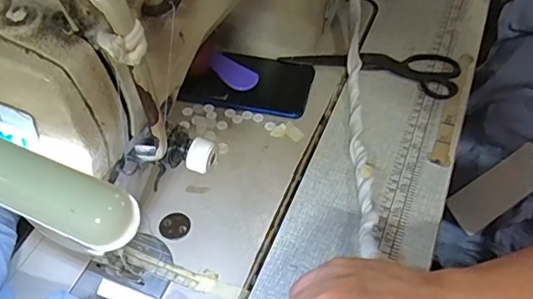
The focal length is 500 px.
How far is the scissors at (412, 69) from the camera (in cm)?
50.5
